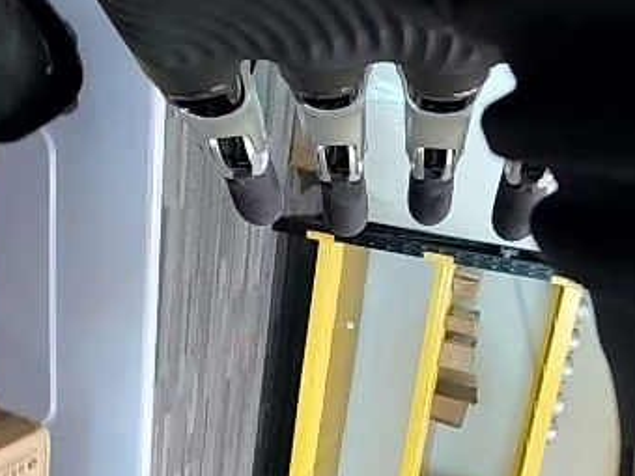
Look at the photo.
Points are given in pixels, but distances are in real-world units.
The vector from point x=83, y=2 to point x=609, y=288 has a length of 46.2 cm.
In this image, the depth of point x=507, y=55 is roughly 6.5 cm.
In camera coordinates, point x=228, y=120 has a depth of 14.2 cm.
